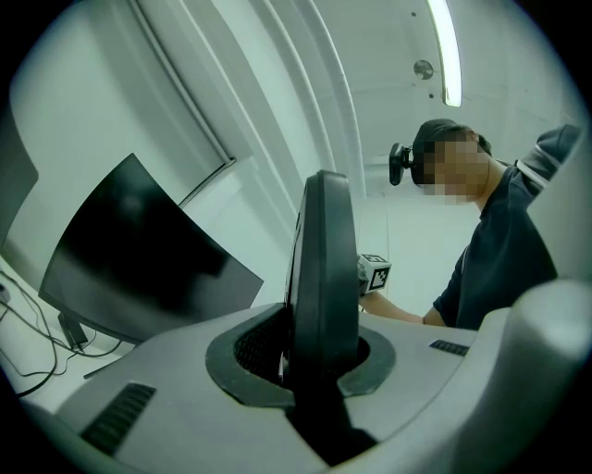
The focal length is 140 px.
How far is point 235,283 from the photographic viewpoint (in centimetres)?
45.0

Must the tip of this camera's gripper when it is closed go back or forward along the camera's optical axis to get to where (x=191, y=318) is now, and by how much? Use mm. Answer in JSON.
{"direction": "forward", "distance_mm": 200}

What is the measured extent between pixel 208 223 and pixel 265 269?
498mm

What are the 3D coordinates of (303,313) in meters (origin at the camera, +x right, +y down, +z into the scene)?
(0.004, 0.037, 0.063)

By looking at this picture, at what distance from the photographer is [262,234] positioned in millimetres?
911

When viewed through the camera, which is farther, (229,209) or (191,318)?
(229,209)

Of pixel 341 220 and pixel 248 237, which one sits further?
pixel 248 237

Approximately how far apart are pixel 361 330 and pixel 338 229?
0.057m

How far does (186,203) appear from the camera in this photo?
22.16 inches

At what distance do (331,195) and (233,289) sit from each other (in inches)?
19.09

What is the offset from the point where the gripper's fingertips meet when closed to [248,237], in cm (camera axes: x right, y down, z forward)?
(-29.5, -4.5, 70.2)

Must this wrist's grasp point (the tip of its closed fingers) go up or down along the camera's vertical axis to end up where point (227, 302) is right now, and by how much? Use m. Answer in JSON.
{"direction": "down", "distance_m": 0.172}

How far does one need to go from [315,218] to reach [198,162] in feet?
2.764

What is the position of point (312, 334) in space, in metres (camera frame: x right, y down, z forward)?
(0.007, 0.046, 0.057)

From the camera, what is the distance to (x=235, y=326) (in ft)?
0.217

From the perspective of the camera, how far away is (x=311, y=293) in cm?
6.3

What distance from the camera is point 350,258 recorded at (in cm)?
6.5

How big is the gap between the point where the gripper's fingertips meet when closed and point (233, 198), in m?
0.734

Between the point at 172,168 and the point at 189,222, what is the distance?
461 mm

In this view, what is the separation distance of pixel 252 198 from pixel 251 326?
2.760 ft

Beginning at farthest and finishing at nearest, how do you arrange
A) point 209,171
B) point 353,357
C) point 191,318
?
1. point 209,171
2. point 191,318
3. point 353,357

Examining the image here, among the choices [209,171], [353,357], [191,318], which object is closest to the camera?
[353,357]

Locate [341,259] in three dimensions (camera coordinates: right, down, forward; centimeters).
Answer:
(2.2, 1.1, 6.5)

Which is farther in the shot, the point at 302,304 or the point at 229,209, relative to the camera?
the point at 229,209

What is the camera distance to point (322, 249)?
68 millimetres

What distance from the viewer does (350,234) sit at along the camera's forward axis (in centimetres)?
6.9

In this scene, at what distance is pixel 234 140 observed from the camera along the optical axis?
2.197ft
